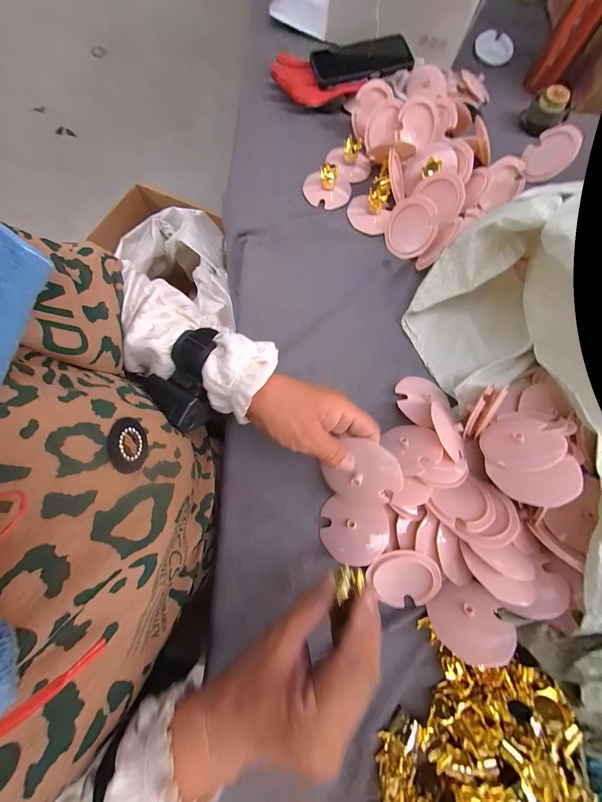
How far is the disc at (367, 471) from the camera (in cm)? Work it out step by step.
Opposite edges: (320, 468), (401, 468)
Real size ~ 7.6 cm
Apparent size = 401 - 320 = 81 px
Focal length ~ 270 px
Depth = focal length * real size / apparent size = 270 * 7.6 / 81 = 25.3 cm
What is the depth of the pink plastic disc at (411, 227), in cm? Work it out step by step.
Opposite edges: (412, 194), (412, 259)
Real size ~ 9.8 cm
Apparent size = 259 - 194 = 65 px
Depth = focal length * real size / apparent size = 270 * 9.8 / 65 = 40.7 cm
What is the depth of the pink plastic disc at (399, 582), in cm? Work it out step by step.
Opposite edges: (366, 578), (442, 578)
Real size ~ 8.3 cm
Apparent size = 442 - 366 = 76 px
Depth = focal length * real size / apparent size = 270 * 8.3 / 76 = 29.5 cm
